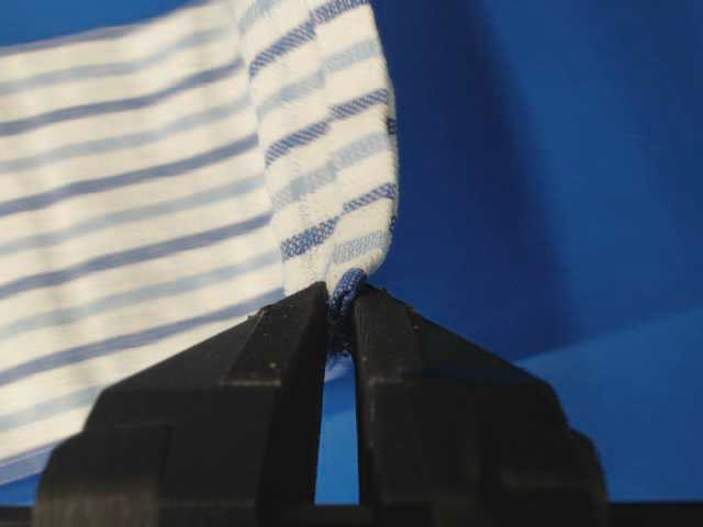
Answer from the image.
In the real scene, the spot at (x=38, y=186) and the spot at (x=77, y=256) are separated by 2.9 centimetres, point to point.
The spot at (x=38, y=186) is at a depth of 24.3 centimetres.
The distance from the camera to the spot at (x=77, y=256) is 23.8 centimetres.
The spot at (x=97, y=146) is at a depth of 24.9 centimetres.
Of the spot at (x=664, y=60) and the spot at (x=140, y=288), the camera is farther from the spot at (x=664, y=60).
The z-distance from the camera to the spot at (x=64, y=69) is 25.5 centimetres.
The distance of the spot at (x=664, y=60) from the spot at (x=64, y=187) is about 22.9 centimetres.
